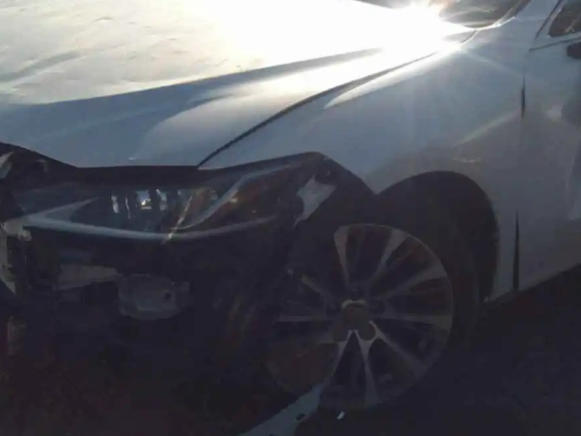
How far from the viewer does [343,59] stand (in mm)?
2935

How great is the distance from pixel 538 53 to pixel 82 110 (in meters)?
1.46

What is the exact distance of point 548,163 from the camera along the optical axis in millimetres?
3241

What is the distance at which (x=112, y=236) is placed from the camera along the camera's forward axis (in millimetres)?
2597

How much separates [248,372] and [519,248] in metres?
1.01

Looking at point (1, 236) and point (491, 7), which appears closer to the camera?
point (1, 236)

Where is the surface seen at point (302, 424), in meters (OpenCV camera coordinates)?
(0.04, 0.61, 3.05)

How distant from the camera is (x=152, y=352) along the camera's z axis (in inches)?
109

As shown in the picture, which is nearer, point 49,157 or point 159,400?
point 49,157

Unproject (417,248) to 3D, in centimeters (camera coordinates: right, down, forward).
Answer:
(37, 9, 296)

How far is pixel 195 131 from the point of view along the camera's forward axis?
2.60 meters

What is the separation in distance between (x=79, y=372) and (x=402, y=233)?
116 centimetres

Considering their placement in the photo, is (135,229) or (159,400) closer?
(135,229)

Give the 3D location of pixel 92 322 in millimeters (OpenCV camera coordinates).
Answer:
(-524, 273, 2719)

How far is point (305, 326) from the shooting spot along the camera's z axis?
291cm

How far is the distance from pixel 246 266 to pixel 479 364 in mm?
1224

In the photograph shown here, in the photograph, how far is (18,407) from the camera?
313 cm

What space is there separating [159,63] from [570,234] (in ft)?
5.00

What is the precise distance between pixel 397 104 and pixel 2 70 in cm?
119

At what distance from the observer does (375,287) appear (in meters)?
2.98

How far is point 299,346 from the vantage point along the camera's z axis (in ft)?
9.54
